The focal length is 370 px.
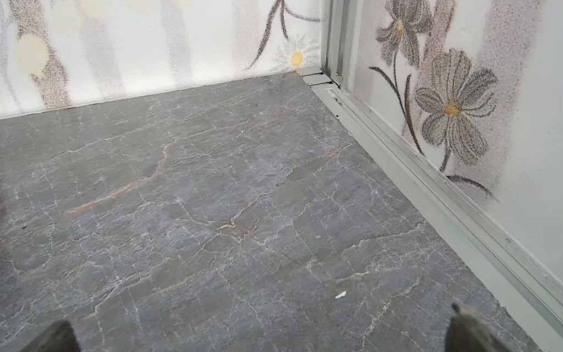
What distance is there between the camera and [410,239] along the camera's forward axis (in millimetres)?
287

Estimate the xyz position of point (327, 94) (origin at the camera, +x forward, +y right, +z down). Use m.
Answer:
(0.486, 0.061, -0.102)

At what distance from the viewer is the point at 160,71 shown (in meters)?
0.48

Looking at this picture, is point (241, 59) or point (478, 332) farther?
point (241, 59)

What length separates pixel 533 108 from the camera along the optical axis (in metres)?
0.30

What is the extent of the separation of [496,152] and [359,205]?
0.446 ft

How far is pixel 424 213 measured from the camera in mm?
308

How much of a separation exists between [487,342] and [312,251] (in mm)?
191

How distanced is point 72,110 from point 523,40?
44.9 cm

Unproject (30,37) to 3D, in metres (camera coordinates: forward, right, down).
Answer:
(0.405, -0.296, -0.153)

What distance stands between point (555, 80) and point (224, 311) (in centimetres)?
27.8

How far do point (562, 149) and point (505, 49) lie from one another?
0.08 metres

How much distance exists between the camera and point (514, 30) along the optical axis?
0.964 feet

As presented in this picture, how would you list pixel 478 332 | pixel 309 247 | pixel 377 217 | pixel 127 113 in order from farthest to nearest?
1. pixel 127 113
2. pixel 377 217
3. pixel 309 247
4. pixel 478 332

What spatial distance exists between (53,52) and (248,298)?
0.38 m

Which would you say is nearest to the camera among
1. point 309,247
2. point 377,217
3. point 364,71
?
point 309,247

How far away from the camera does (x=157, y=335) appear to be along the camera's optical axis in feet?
0.74

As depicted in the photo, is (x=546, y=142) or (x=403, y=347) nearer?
(x=403, y=347)

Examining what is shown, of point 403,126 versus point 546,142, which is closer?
point 546,142

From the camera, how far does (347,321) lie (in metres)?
0.24

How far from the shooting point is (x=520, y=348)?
231 millimetres

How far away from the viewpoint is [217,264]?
0.27 m

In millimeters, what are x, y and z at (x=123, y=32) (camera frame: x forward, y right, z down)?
(438, -199, -170)
